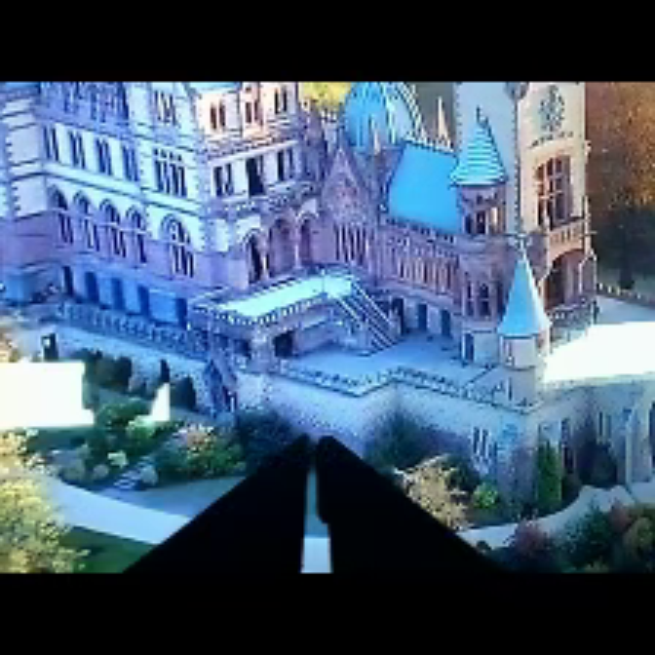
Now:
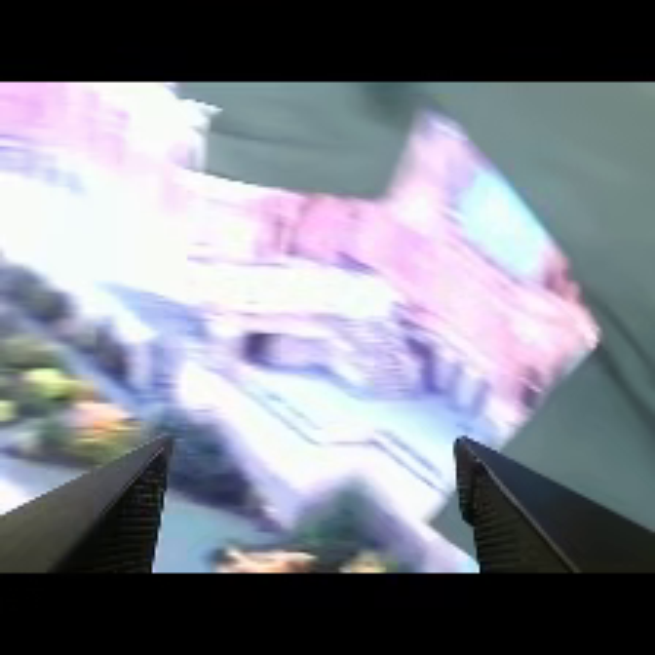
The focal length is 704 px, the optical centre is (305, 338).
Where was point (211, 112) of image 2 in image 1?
out of view
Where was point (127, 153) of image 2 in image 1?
out of view
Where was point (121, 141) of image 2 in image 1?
out of view
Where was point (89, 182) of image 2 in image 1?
out of view
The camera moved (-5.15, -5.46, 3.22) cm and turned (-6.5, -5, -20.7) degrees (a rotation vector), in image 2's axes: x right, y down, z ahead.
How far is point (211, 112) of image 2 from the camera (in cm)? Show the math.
In image 1: out of view, so can't triangulate
Depth: about 31.2 cm
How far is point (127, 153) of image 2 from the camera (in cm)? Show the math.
In image 1: out of view, so can't triangulate
Depth: about 31.5 cm
